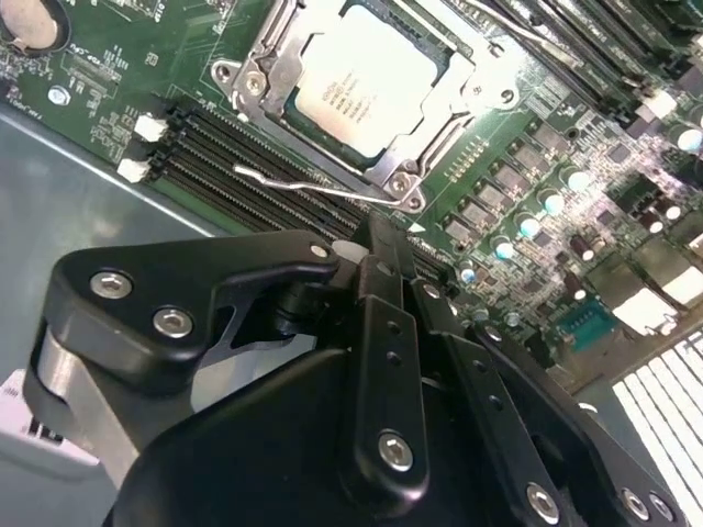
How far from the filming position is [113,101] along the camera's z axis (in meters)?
0.18

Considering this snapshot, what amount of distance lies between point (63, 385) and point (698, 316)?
22.2 cm

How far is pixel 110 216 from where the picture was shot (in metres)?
0.19

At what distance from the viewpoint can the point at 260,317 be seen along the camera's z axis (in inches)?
4.22

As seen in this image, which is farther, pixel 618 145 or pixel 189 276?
pixel 618 145

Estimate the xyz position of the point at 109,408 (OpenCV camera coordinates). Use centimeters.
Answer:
(-3.6, 2.2, 6.4)

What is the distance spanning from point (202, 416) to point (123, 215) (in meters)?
0.15

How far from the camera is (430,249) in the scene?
0.21 meters

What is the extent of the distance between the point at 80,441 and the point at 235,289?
1.51 inches

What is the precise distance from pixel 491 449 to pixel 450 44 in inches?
5.50

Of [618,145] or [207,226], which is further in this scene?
[207,226]

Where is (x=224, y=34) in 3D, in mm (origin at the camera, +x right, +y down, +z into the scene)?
(-47, -85, 162)

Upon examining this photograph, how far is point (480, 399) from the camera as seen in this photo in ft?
0.27

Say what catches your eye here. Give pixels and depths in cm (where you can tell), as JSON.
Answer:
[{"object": "thin wire lever", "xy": [322, 189]}, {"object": "cpu", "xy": [365, 87], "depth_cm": 16.2}]

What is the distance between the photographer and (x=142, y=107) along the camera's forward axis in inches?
7.02

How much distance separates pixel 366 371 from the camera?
7.6 centimetres

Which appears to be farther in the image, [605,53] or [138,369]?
[605,53]

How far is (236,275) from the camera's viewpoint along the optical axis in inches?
3.52
